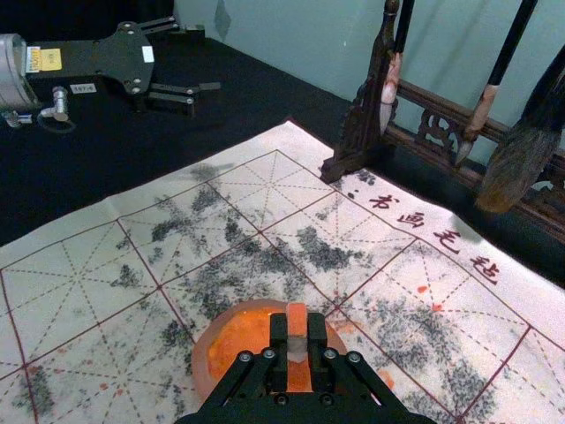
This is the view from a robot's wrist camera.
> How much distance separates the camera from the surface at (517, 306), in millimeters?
259
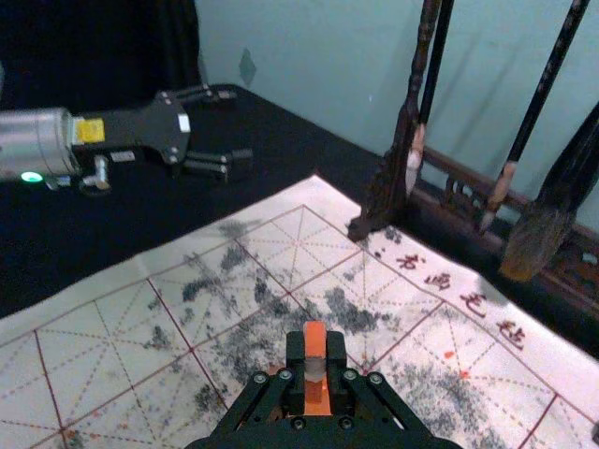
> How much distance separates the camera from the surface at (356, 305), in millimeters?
333
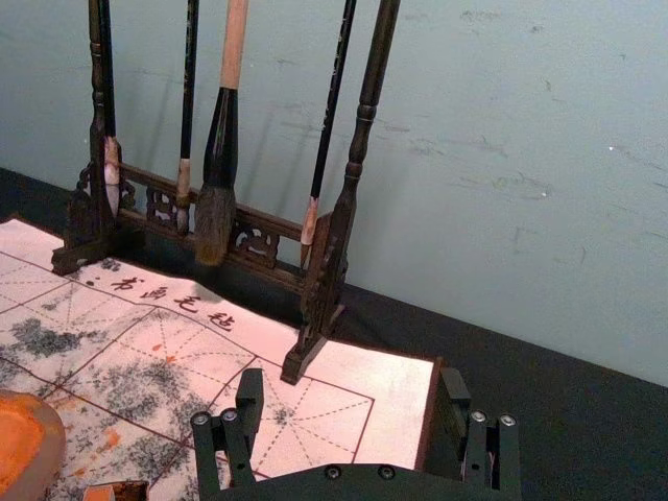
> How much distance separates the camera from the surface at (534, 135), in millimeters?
365
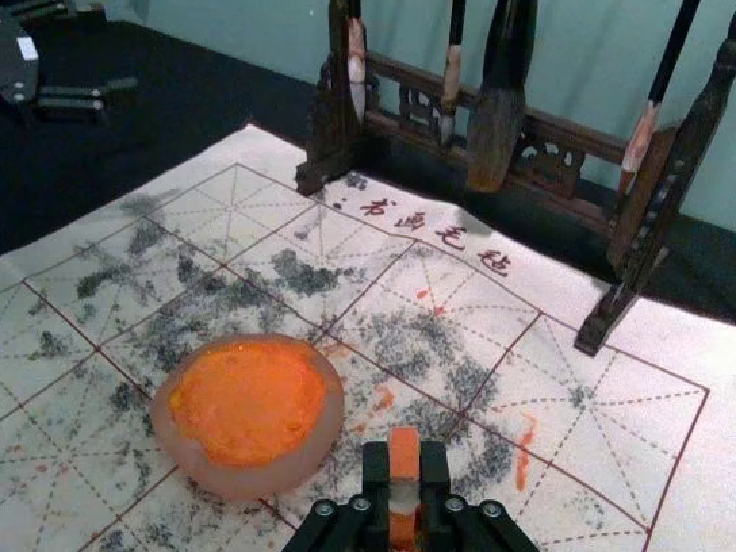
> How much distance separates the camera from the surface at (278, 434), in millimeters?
266
